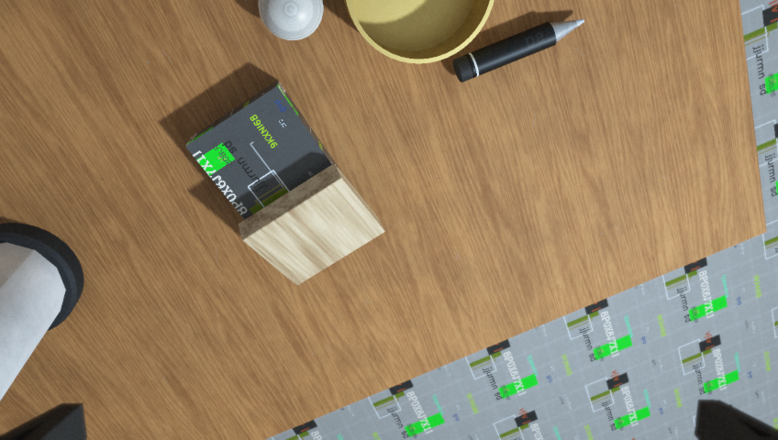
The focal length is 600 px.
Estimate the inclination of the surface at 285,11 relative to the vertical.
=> about 80°
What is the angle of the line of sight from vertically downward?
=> about 25°
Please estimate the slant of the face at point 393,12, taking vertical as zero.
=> about 90°
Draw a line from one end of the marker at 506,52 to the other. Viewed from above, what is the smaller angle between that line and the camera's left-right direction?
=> about 20°
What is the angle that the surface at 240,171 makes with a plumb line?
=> about 90°
